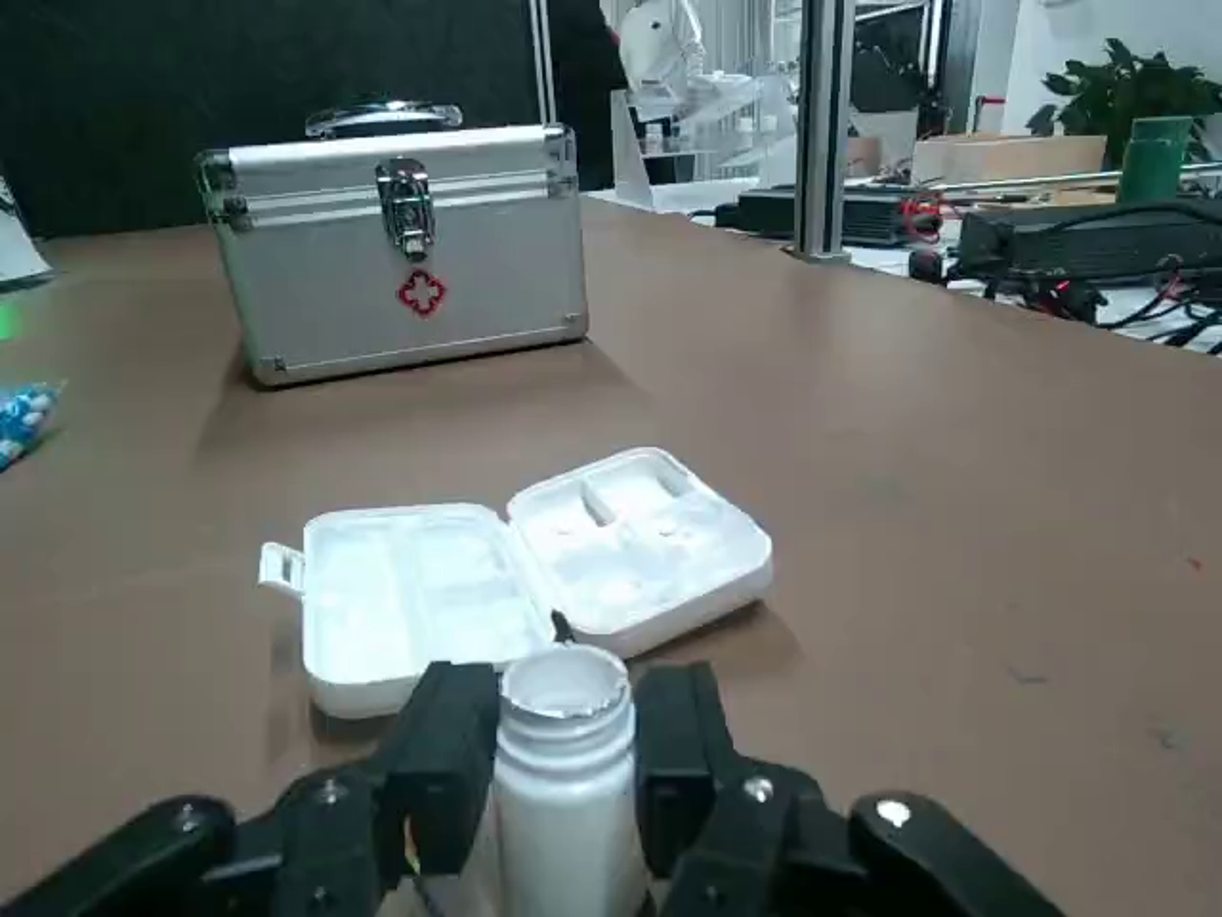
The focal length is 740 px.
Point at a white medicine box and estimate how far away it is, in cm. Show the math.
Location: (625, 545)
Opposite edges: (301, 626), (753, 521)
Apparent span = √((753 − 301)² + (626 − 521)²) = 464 px
Physical span ≈ 15.3 cm
Depth = focal length × physical span ÷ apparent span = 740 × 15.3 ÷ 464 = 24.4 cm
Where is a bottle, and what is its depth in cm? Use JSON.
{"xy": [566, 763], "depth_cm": 12.8}
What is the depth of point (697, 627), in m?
0.255
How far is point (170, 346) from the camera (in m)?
0.665
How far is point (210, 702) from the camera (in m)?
0.235
